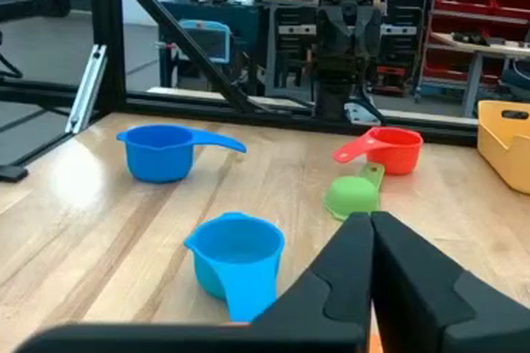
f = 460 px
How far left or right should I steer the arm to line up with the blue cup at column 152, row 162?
Left 20 cm
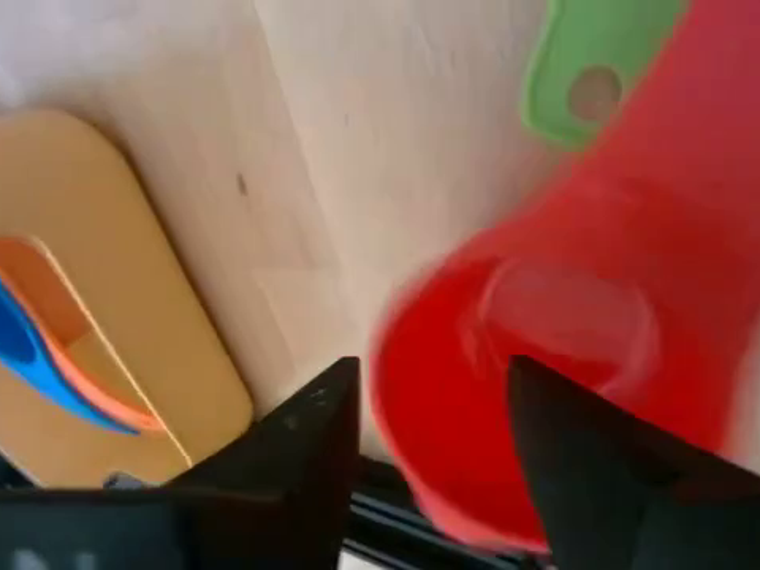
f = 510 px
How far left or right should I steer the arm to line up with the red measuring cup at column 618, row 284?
Right 4 cm
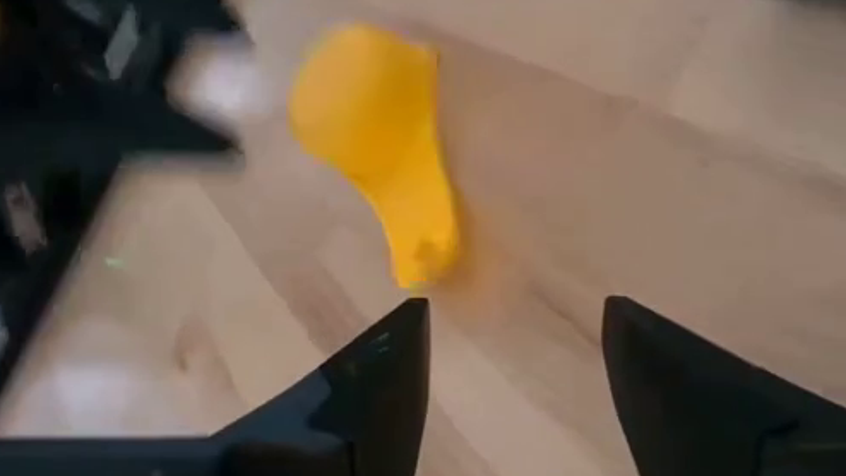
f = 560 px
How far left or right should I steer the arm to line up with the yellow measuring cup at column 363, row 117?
Left 5 cm
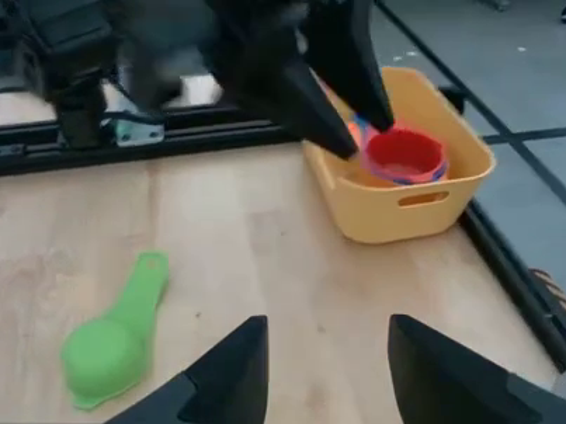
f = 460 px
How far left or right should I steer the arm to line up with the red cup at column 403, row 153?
Right 11 cm
